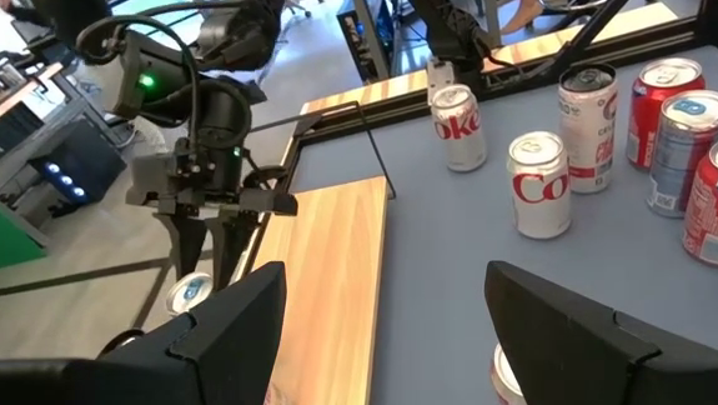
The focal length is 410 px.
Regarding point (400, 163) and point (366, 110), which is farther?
point (366, 110)

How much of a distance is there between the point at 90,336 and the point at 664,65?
2.225 meters

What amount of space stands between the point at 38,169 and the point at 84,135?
0.386m

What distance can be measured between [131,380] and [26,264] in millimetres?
3323

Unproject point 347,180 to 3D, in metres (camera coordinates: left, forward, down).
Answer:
(0.021, 0.729, -0.039)

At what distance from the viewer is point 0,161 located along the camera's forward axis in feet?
7.380

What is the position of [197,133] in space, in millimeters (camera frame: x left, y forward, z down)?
(146, 362, -63)

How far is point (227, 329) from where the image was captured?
0.068m

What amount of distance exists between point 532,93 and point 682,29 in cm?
25.6

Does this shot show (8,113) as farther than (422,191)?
Yes

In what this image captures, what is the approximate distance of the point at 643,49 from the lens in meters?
0.696

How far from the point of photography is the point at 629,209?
48.3 cm

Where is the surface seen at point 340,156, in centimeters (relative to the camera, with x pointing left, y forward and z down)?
(3.8, 79.2, -8.9)

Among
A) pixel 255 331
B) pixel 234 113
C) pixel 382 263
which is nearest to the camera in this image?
pixel 255 331

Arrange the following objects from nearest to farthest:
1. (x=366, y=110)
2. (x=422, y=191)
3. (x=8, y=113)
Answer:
(x=422, y=191), (x=366, y=110), (x=8, y=113)

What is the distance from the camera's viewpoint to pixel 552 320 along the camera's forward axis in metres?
0.077

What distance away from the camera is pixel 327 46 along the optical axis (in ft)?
11.727

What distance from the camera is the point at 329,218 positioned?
23.92 inches

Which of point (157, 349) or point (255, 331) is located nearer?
point (157, 349)

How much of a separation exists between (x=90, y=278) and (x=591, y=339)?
8.565 ft

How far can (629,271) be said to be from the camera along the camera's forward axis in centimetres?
42.7

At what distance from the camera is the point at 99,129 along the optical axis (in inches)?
116.99

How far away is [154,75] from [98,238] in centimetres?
257.4
